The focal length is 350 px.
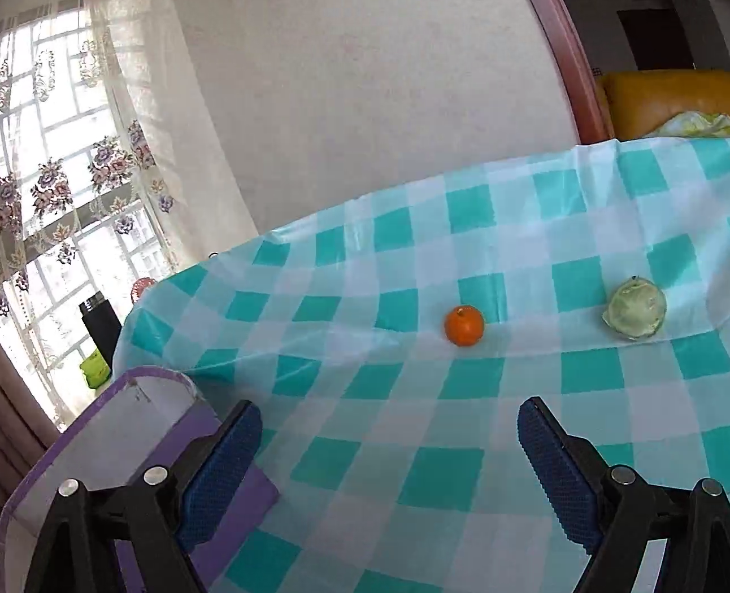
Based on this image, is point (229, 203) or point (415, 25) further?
point (229, 203)

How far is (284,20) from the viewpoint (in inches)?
30.07

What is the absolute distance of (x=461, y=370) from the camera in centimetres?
33.5

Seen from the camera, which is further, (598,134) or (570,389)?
(598,134)

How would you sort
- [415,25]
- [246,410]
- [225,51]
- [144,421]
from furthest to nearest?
[225,51] > [415,25] > [144,421] > [246,410]

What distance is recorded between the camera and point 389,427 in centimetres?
30.4

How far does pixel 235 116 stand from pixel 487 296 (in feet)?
2.78

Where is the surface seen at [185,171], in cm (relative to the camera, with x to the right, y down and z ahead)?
(-56.7, -39.3, 94.1)

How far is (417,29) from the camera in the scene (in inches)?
24.88

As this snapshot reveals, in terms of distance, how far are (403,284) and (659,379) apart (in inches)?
12.75

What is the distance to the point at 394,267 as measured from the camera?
463 millimetres

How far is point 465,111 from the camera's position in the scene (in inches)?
27.30

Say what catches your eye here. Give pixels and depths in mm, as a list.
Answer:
- teal-and-white checked plastic tablecloth [446, 472]: 233 mm
- small round orange tangerine [464, 326]: 355 mm

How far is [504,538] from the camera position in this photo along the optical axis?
0.17m

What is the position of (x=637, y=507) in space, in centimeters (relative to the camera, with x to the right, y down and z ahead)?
(5.7, 4.5, 4.7)

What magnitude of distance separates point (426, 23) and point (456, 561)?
920 millimetres

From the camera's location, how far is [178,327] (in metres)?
0.44

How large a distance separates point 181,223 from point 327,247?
2.645 ft
